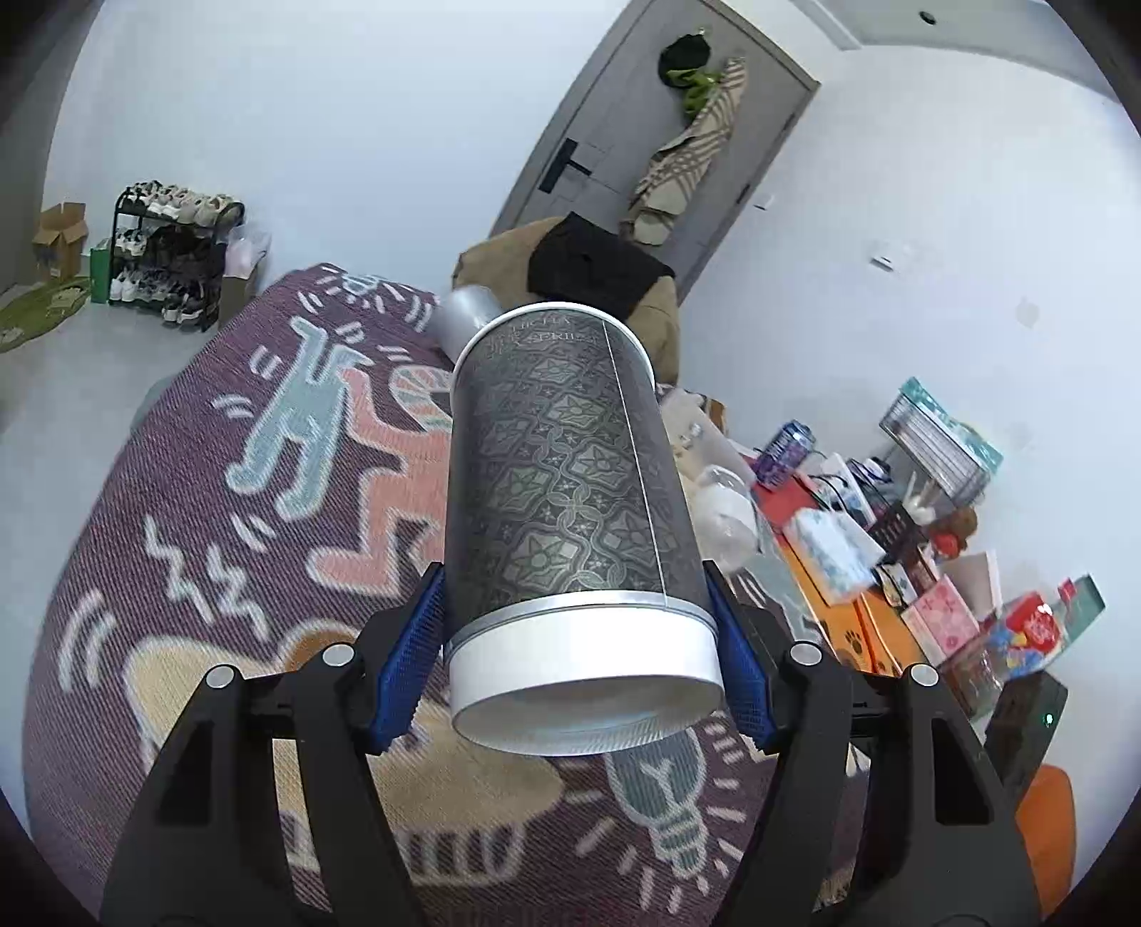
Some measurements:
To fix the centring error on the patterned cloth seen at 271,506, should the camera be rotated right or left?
left

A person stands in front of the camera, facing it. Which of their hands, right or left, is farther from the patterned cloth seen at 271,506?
left

